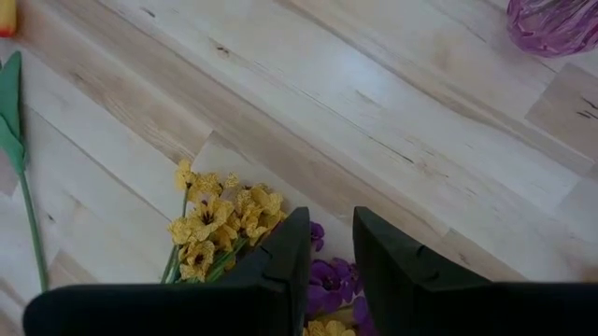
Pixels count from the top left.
### Splitting the photo down the middle, which half would be wrong to throw away if the green leaf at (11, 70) is needed, right or left?
left

### If you counted objects on each side of the photo's vertical midline, which side's count, left or right, would leave out the green leaf?
right

